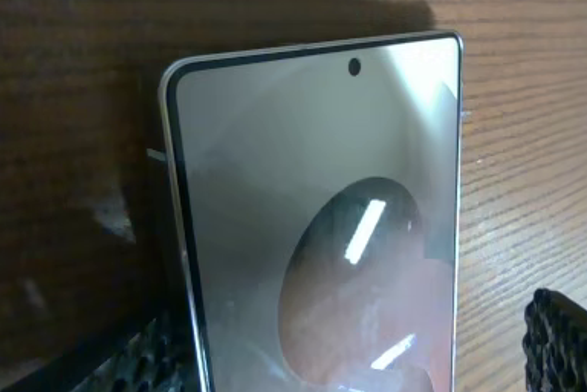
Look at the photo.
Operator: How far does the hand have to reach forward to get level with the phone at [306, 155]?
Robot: 0.4 inches
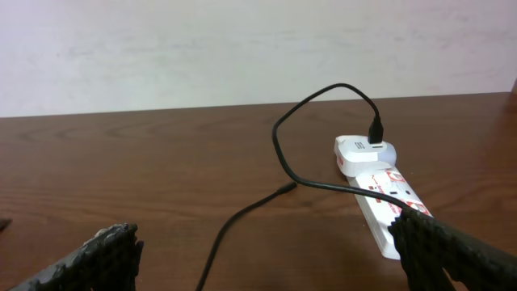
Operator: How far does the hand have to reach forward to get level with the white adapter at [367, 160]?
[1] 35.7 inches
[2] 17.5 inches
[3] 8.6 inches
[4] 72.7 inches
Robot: 3
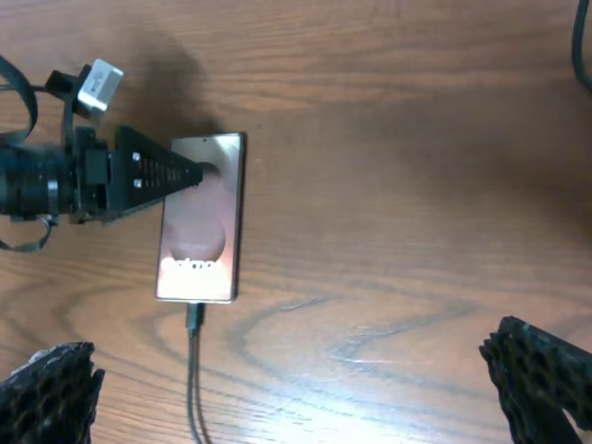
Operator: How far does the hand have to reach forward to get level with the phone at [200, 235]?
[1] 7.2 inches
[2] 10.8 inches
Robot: 2
